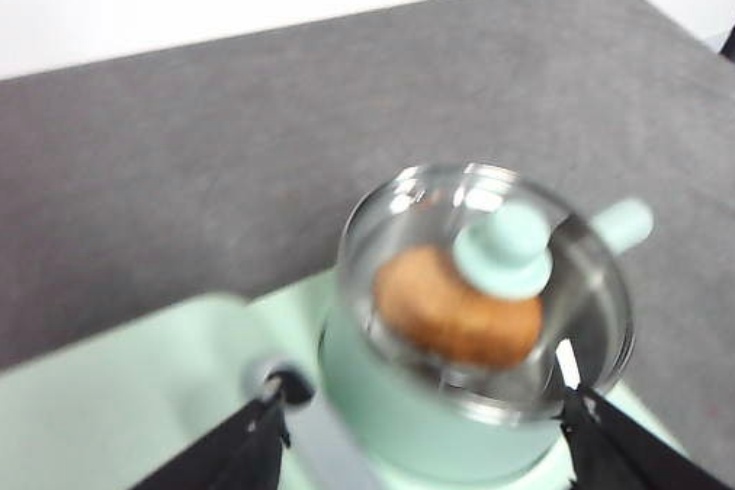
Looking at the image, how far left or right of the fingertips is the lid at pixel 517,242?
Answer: Looks like 4.1 cm to the right.
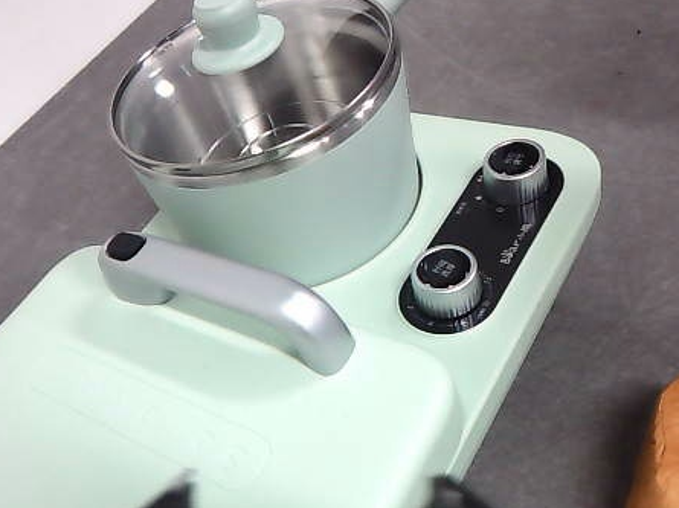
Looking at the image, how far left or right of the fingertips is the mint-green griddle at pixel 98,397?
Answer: Looks like 10.4 cm to the left.
